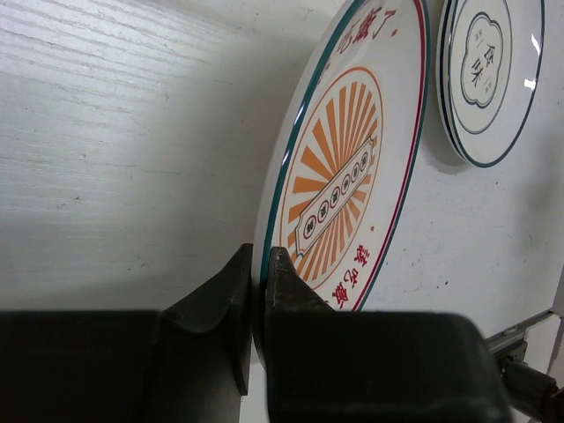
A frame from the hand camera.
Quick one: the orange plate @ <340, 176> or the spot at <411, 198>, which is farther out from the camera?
The spot at <411, 198>.
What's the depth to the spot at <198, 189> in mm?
Approximately 165 millimetres.
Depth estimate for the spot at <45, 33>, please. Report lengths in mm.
Approximately 118 millimetres.
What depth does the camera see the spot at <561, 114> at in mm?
Approximately 451 millimetres.
